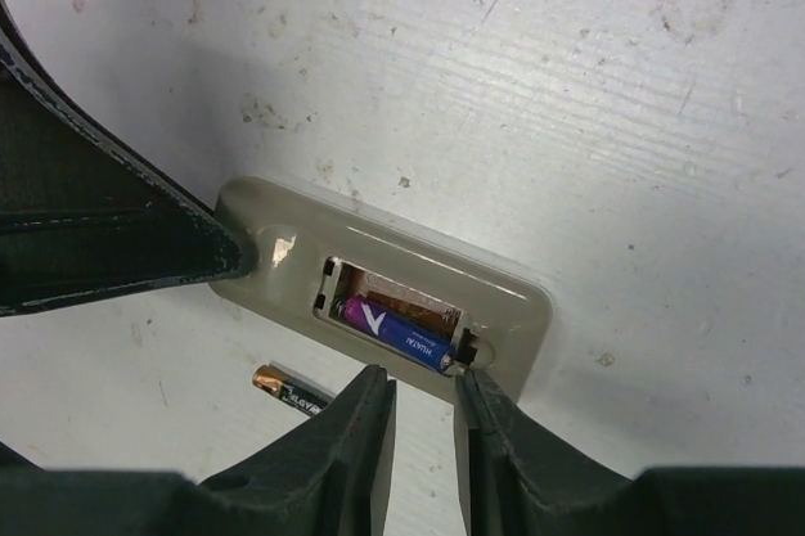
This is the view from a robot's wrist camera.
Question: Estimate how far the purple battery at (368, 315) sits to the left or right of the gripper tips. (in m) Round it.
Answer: 0.02 left

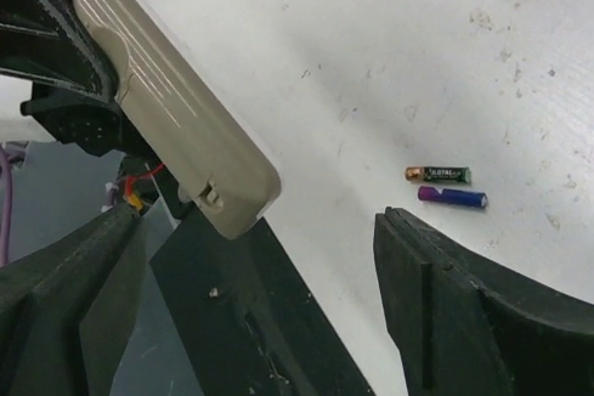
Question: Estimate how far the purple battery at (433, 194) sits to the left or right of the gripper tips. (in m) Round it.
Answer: 0.11 right

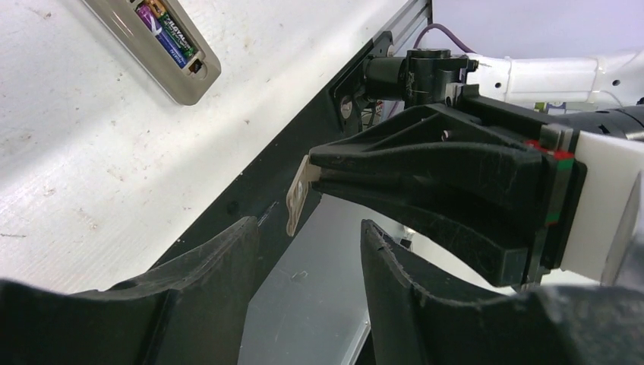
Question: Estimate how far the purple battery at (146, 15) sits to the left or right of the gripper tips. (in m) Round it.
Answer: 0.11 left

